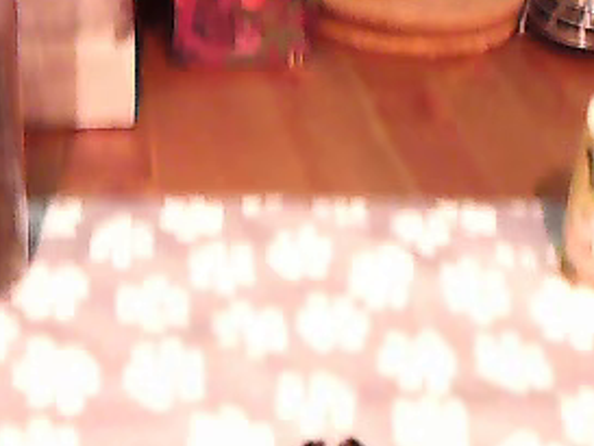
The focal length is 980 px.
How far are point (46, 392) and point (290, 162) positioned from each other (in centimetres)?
21.7

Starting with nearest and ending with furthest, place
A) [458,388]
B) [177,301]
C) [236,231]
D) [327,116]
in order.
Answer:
[458,388] < [177,301] < [236,231] < [327,116]

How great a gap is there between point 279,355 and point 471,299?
99 mm

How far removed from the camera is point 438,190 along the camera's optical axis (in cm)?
52.9

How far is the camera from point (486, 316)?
0.436 metres

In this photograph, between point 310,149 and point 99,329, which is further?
point 310,149

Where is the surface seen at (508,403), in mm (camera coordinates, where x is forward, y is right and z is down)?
(391, 84, 72)

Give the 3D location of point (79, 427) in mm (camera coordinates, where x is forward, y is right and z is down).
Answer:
(357, -80, 75)

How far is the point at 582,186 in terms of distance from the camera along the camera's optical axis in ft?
1.475

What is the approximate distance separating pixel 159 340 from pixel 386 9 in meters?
0.343

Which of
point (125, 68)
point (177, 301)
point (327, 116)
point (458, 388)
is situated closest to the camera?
point (458, 388)

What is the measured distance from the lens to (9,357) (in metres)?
0.383

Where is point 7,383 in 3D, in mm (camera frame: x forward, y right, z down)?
(372, -110, 61)

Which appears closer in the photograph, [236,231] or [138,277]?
[138,277]

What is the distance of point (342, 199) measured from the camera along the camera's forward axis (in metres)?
0.512

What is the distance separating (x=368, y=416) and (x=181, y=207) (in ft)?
0.527

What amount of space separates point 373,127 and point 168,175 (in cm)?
13.6

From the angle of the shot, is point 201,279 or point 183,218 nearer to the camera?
point 201,279

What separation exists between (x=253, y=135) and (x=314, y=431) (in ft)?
0.768

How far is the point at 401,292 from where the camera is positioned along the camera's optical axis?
443 mm

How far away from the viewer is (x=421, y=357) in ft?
1.342

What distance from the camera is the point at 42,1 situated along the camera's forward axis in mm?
505

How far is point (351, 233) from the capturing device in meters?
0.478
